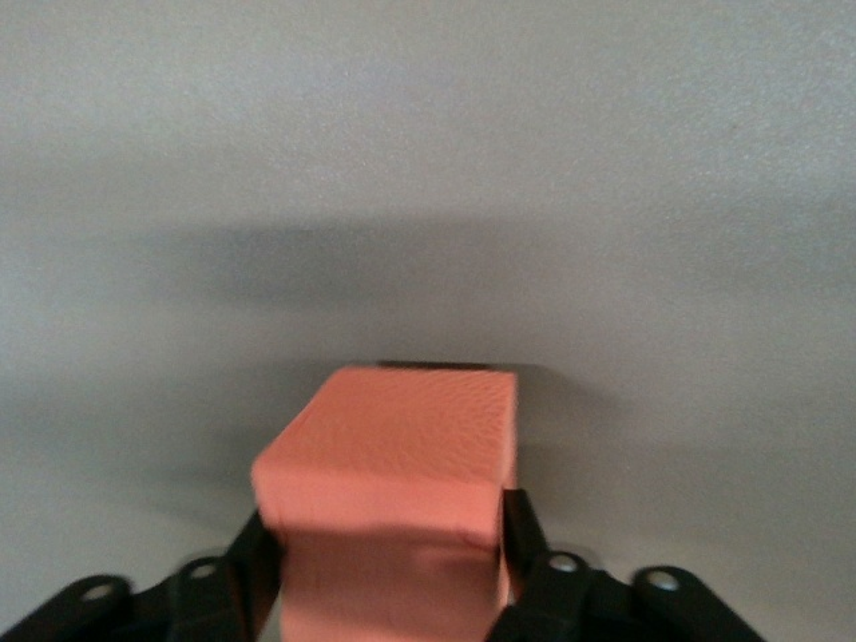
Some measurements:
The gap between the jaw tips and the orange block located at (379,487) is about 44 mm.
